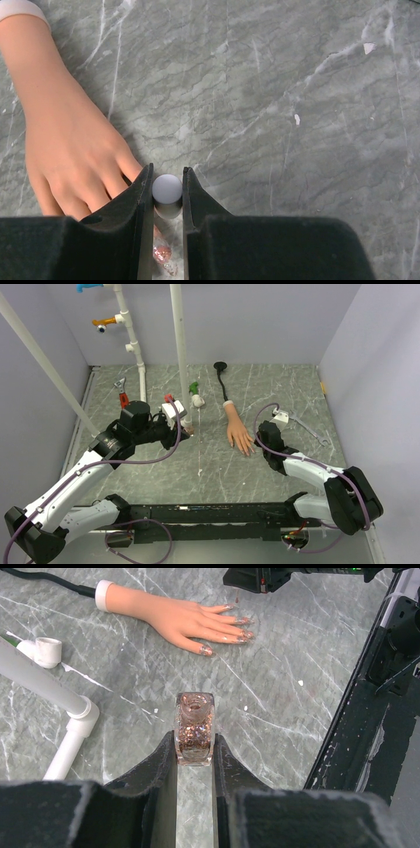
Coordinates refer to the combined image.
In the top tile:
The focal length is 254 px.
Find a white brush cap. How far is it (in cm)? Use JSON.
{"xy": [167, 190], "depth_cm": 12.2}
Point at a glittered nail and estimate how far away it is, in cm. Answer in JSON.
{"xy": [162, 253], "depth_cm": 18.0}
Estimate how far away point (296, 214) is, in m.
0.185
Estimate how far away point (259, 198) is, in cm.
18.8
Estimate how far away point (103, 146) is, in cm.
19.3
